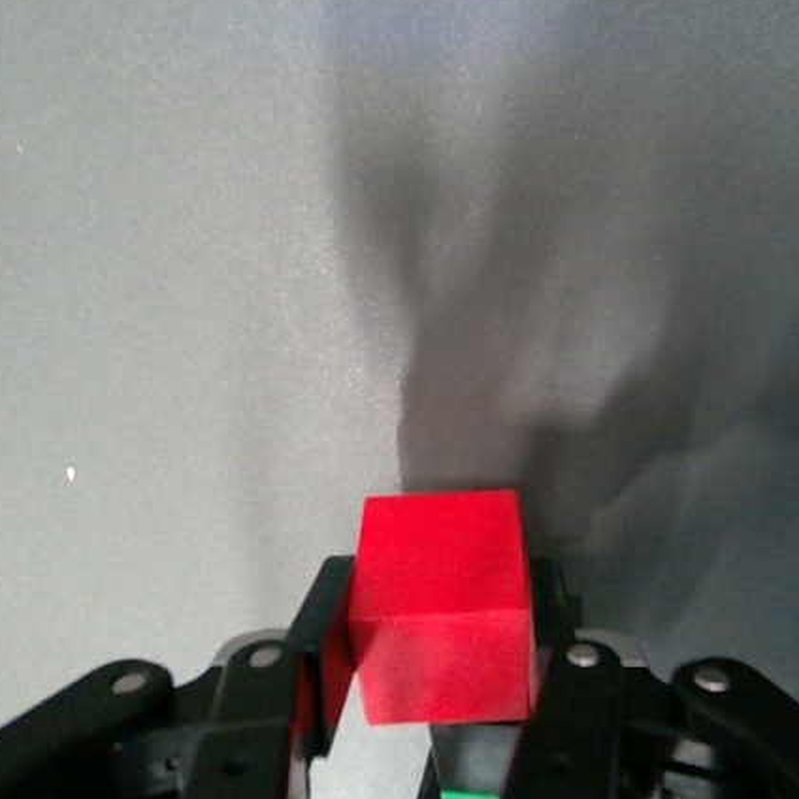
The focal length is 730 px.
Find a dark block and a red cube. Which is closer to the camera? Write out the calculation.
Dark block: pixel (473, 752), depth ≈ 16.4 cm
Red cube: pixel (441, 630), depth ≈ 13.2 cm
Depths: 13.2 < 16.4
Answer: red cube
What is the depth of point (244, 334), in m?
0.16
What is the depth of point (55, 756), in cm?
9.3
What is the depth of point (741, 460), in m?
0.16
